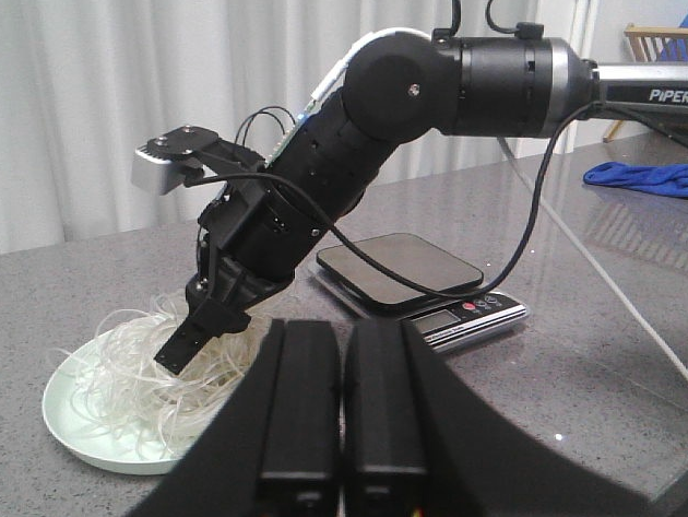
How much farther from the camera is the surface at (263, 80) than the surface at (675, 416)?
39.5 cm
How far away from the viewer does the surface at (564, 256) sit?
67.9 cm
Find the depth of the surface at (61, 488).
34.0 cm
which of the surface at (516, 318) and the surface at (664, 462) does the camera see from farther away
the surface at (516, 318)
